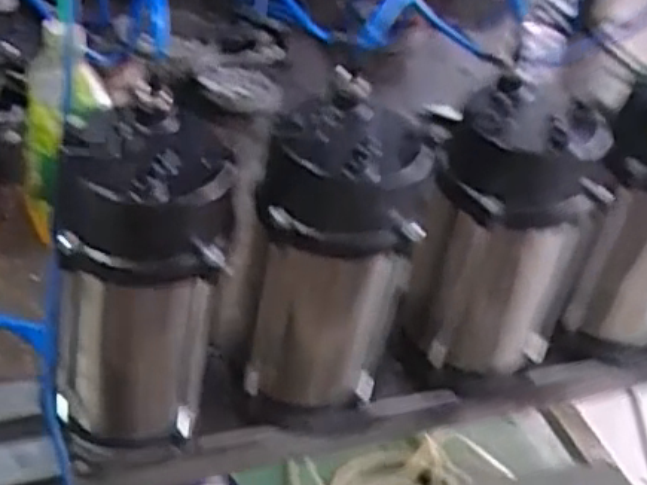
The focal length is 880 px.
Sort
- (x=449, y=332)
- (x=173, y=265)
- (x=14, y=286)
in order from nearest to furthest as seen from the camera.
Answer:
(x=173, y=265)
(x=449, y=332)
(x=14, y=286)

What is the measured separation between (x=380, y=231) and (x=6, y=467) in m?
0.332

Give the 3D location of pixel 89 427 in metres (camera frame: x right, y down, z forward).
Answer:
(-0.183, 0.145, 0.681)

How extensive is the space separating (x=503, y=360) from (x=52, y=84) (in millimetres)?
479

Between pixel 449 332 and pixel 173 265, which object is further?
pixel 449 332

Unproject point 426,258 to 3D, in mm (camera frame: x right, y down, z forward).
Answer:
(85, 13, 739)

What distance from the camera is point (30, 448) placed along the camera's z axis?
667 millimetres

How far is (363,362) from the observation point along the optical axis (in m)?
0.715

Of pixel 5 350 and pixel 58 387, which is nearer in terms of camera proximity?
pixel 58 387

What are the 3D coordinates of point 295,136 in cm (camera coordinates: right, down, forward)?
(-1.9, -7.1, 59.1)

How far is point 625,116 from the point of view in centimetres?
76.4

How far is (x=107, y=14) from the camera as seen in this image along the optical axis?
3.767 ft

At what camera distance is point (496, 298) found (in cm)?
71.9

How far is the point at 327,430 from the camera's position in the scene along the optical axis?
0.724 m

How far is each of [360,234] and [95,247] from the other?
0.585 feet

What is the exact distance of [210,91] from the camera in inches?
41.67

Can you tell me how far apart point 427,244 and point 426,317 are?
0.068 m

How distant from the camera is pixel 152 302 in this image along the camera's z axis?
0.626 m

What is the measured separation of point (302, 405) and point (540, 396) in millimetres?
240

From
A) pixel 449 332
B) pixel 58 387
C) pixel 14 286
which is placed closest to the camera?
pixel 58 387

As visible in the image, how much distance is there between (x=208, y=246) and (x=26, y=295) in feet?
1.079

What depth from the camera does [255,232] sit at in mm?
628

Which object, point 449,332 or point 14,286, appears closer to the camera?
point 449,332
